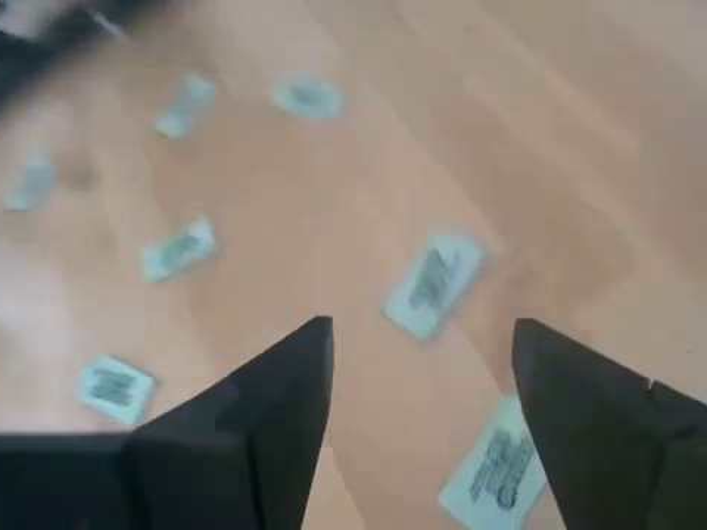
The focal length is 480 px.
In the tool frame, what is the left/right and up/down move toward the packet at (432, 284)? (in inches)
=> 0.7 inches to the right, then 1.7 inches down
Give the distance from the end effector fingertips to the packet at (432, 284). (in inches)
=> 5.7 inches
